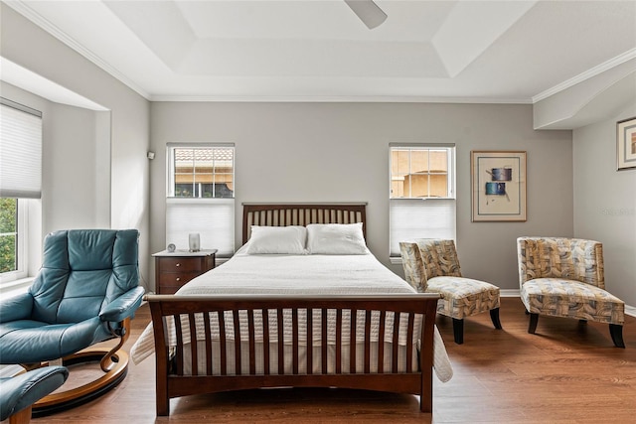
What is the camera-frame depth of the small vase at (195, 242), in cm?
402.7
